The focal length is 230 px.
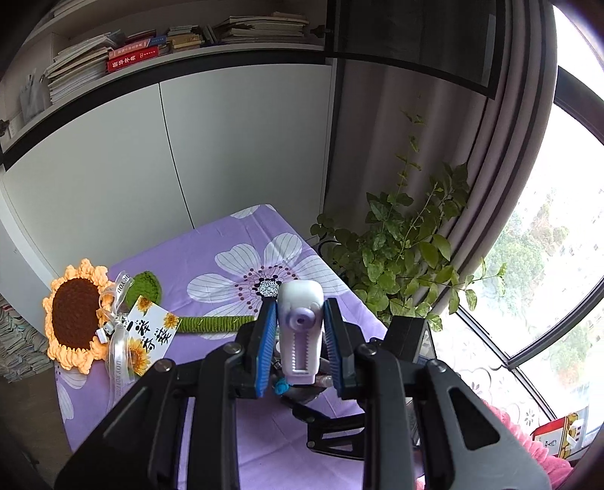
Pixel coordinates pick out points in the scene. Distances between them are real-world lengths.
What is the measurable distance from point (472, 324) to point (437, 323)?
0.66 metres

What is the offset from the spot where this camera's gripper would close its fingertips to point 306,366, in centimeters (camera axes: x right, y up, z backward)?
(0.3, -4.3, -0.5)

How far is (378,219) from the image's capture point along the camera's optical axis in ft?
1.70

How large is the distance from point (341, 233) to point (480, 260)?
1.471 feet

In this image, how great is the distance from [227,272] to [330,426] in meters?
0.29

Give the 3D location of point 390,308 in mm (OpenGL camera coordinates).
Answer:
(246, -176, -601)

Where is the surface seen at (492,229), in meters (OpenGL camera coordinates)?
(0.517, 0.046, -0.478)

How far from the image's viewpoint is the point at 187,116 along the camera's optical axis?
0.45 metres

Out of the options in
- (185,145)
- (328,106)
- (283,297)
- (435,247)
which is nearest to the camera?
(283,297)

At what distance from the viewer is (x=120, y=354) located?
8.16 inches

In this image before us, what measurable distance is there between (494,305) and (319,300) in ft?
4.16

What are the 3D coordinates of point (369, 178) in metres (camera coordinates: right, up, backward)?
(0.236, 0.241, -0.783)

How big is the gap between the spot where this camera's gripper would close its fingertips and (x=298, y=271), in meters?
0.26

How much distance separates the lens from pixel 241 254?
41.0 centimetres

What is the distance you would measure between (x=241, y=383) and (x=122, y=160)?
60.0 cm

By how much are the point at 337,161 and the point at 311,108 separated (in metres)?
0.27

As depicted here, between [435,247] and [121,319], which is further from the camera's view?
[435,247]

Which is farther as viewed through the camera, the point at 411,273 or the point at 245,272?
the point at 411,273

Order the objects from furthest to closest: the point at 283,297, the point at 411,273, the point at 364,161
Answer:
1. the point at 364,161
2. the point at 411,273
3. the point at 283,297

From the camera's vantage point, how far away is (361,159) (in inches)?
30.40

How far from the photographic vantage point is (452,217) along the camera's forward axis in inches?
22.44

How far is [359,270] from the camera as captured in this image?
641 mm

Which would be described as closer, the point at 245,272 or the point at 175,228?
the point at 245,272

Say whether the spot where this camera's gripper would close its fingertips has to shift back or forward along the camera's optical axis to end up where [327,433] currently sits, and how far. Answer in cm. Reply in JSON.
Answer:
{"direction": "forward", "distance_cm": 3.5}

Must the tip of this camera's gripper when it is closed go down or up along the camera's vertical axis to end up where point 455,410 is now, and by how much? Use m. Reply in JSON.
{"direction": "down", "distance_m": 0.017}

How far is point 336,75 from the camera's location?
0.62 meters

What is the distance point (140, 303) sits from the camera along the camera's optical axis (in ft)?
0.92
